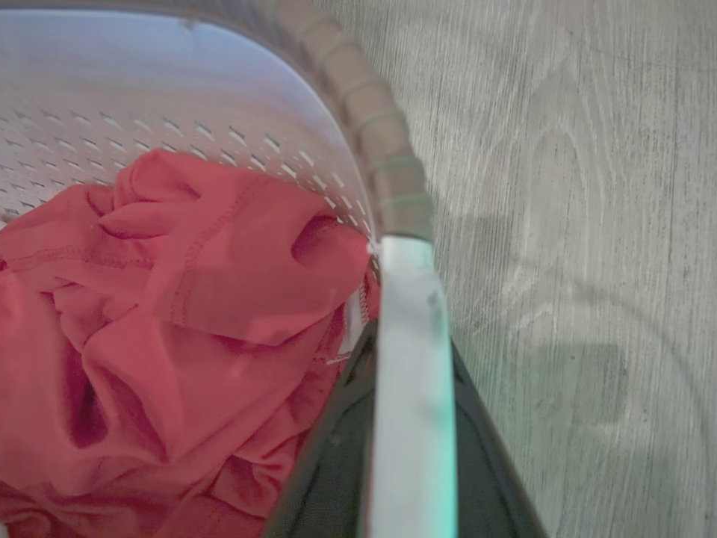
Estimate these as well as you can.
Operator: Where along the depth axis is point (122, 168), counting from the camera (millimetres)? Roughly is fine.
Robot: 168 millimetres
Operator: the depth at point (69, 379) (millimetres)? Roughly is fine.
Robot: 180 millimetres
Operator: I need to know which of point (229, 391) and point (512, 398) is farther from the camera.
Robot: point (512, 398)
